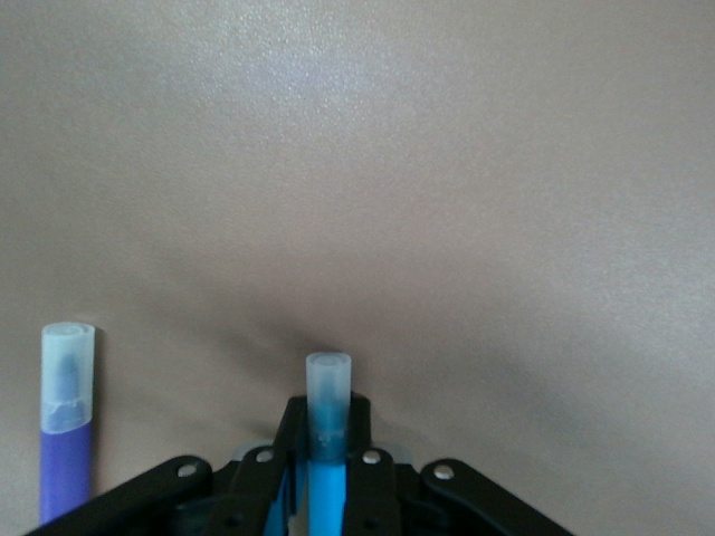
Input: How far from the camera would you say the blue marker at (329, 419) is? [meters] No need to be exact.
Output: 0.14 m
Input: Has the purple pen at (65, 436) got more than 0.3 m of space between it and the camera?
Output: No
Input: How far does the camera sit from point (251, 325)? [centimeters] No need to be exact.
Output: 15 cm
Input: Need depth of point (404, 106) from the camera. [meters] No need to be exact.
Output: 0.14 m
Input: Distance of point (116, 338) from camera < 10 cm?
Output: No
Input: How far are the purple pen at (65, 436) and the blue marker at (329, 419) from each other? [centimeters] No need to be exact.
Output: 9 cm
